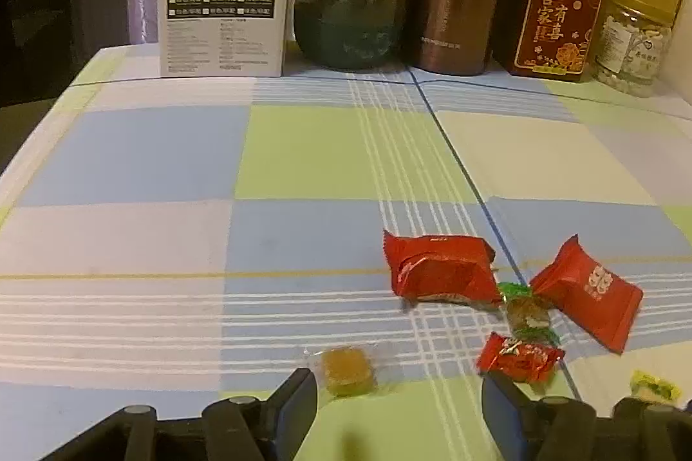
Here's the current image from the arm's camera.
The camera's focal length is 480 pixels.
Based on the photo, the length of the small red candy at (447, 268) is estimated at 55mm.
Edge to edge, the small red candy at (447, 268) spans 35mm.
